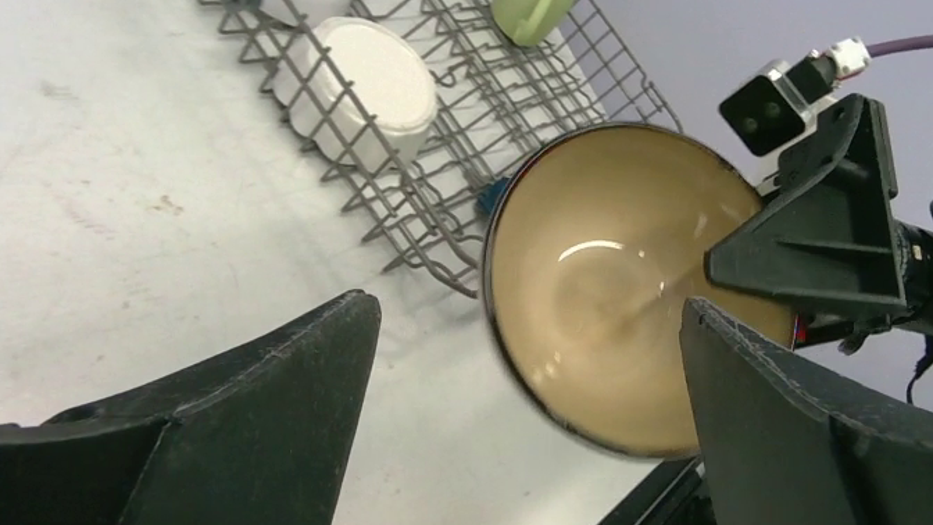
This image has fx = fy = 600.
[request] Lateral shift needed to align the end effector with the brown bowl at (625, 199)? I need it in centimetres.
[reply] Right by 3.8 cm.
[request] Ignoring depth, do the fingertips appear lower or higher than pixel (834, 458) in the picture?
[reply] Higher.
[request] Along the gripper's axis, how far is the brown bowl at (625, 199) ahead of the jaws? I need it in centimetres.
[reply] 10.0 cm.
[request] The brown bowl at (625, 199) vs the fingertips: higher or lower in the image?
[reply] Higher.
